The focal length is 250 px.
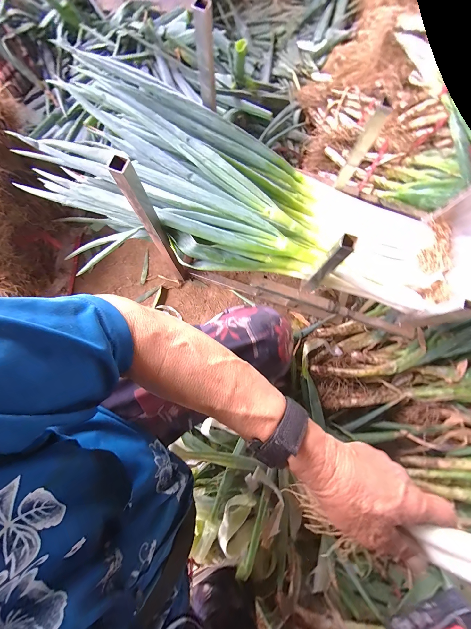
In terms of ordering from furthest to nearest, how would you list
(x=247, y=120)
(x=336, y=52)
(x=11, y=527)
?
(x=336, y=52) > (x=247, y=120) > (x=11, y=527)

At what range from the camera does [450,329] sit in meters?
0.69

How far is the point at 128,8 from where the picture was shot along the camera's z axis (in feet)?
2.25

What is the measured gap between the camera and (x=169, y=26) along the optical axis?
75.9 cm

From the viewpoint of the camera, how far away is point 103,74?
1.739 feet

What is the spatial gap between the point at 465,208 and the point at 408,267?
0.17 metres

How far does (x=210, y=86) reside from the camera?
510mm

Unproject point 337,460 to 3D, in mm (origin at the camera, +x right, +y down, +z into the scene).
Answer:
(88, 125, 215)

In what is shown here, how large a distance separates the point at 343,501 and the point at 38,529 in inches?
8.42

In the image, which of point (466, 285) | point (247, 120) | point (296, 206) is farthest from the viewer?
point (247, 120)

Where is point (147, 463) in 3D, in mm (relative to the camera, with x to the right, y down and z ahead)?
(-111, 187, 314)

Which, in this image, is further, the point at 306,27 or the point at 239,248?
the point at 306,27

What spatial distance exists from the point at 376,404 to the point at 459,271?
0.37m

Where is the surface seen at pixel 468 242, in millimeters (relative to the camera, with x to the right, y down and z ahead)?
(512, -157, 549)

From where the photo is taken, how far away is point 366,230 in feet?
2.09

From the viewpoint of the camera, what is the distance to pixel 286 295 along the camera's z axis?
610mm

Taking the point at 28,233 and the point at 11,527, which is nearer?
the point at 11,527

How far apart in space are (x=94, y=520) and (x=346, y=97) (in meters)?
1.17

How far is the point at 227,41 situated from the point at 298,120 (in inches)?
14.22

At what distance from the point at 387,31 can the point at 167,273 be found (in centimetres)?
89.4

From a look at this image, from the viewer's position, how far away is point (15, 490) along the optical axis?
0.15 m

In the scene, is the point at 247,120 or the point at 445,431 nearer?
the point at 445,431

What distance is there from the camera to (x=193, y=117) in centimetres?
53.9
